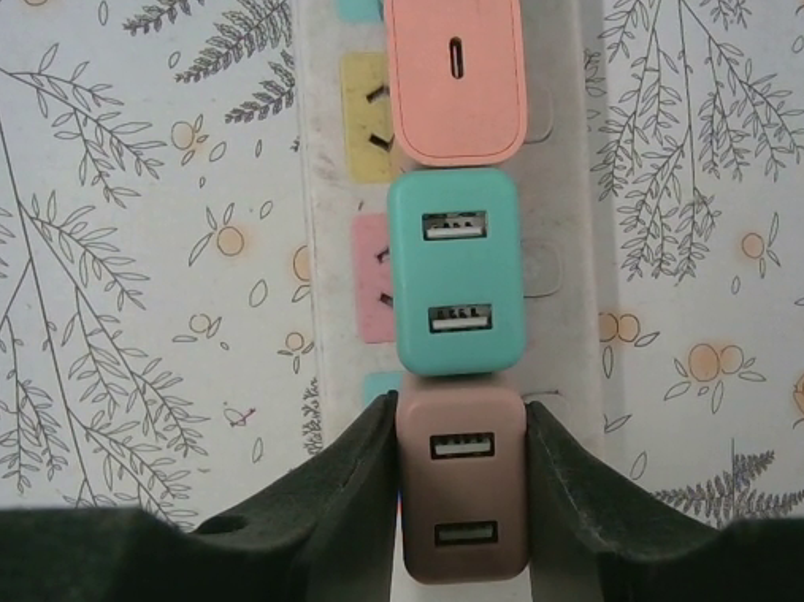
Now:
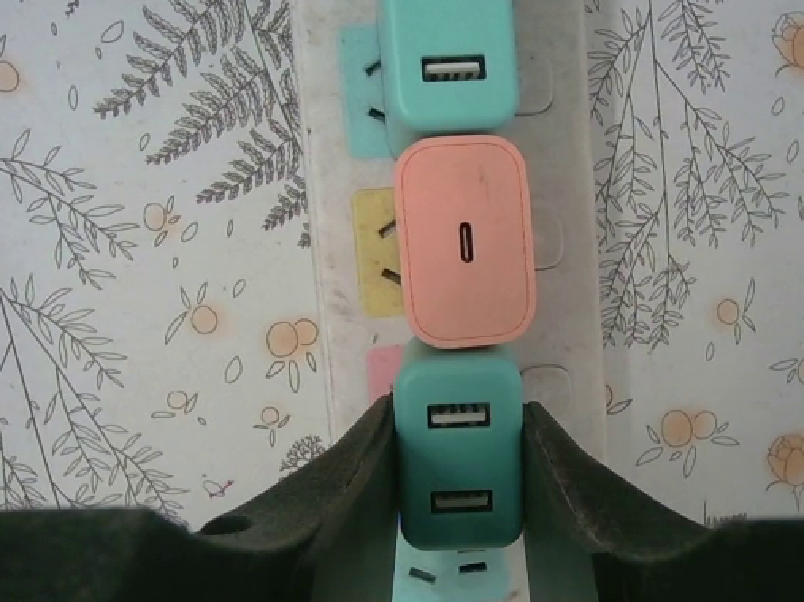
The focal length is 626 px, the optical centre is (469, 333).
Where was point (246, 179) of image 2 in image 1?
[276, 100]
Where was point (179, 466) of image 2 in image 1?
[200, 393]
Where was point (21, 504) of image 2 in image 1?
[34, 431]
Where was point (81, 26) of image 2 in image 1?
out of view
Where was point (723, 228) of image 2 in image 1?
[747, 163]
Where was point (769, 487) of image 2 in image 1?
[796, 424]
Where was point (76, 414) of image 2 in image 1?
[95, 336]
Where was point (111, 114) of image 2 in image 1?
[142, 31]
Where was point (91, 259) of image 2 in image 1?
[116, 176]
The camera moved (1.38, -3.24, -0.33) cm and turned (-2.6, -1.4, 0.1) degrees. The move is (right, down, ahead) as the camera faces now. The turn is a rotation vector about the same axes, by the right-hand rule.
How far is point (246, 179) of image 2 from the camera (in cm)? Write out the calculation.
Same point in image 1: (276, 100)
Lens distortion: small
With the camera's turn undone = (276, 100) rotated by (2.6, 1.4, -0.1) degrees = (289, 69)
Disparity in y = 69 - 179 = -110 px
Pixels from centre = 69 - 333 = -264 px
Depth = (focal length * move down - pixels from centre * move ahead) / disparity = (626 * (-3.24) - (-264) * (-0.33)) / (-110) = (-2028.24 - 87.12) / (-110) = -2115.36 / (-110) = 19.2 cm
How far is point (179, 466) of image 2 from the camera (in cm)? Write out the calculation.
Same point in image 1: (200, 393)
Lens distortion: small
With the camera's turn undone = (200, 393) rotated by (2.6, 1.4, -0.1) degrees = (219, 364)
Disparity in y = 364 - 466 = -102 px
Pixels from centre = 364 - 333 = 31 px
Depth = (focal length * move down - pixels from centre * move ahead) / disparity = (626 * (-3.24) - 31 * (-0.33)) / (-102) = (-2028.24 - (-10.23)) / (-102) = -2018.01 / (-102) = 19.8 cm
